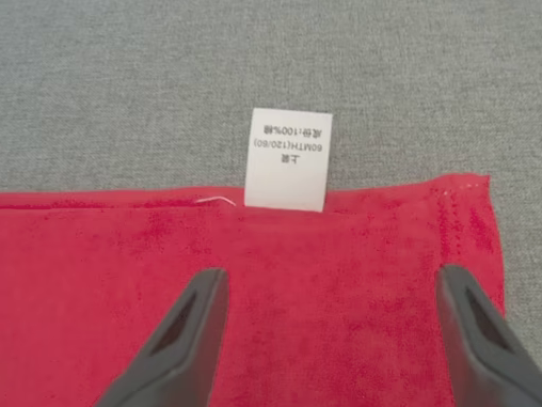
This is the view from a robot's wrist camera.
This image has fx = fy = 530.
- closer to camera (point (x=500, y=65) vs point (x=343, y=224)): point (x=343, y=224)
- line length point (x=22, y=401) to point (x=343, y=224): 10.9 cm
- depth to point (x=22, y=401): 15.8 cm
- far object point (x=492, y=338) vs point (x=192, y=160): point (x=192, y=160)
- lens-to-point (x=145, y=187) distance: 19.3 cm
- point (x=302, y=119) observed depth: 16.7 cm
